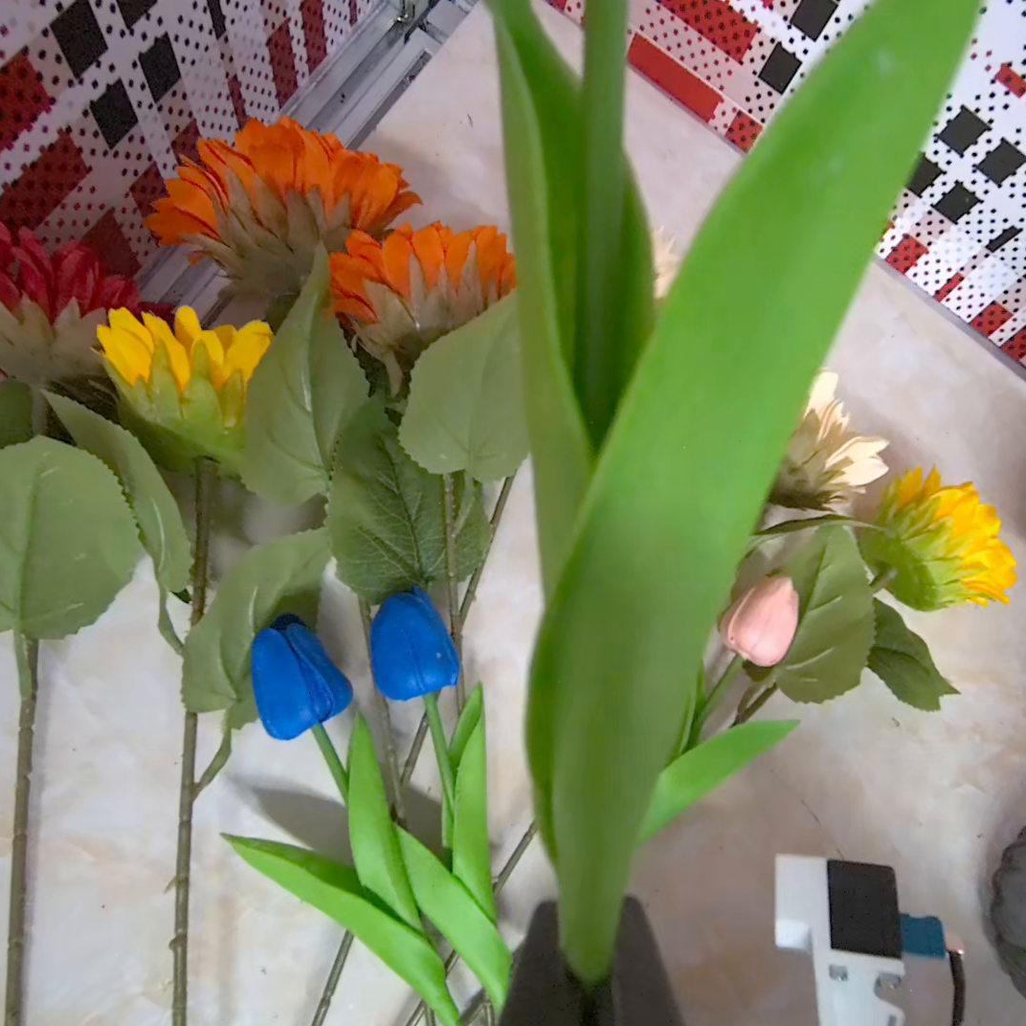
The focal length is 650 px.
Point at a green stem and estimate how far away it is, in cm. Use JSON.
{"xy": [327, 747], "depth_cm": 25.6}
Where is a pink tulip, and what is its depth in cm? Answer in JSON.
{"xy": [761, 619], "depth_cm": 31.9}
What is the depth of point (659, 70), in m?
0.428
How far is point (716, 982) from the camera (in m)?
0.309
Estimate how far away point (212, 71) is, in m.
0.316
